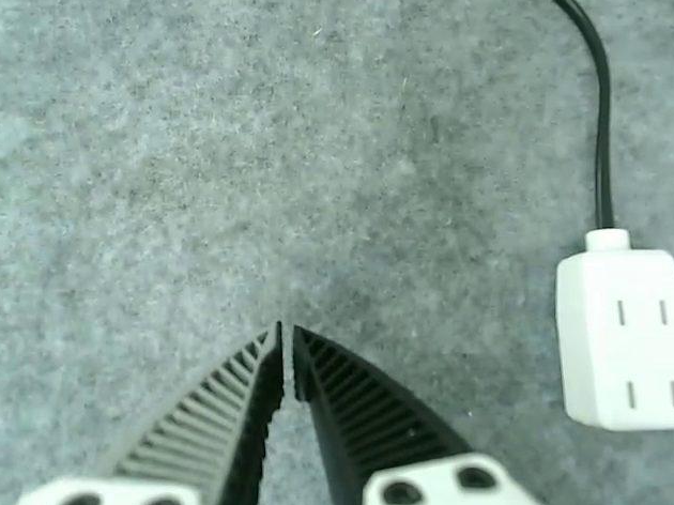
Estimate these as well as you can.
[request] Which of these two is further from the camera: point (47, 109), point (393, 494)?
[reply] point (47, 109)
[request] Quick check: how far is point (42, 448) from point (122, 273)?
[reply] 57 millimeters
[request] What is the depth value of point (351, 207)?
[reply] 158 millimeters
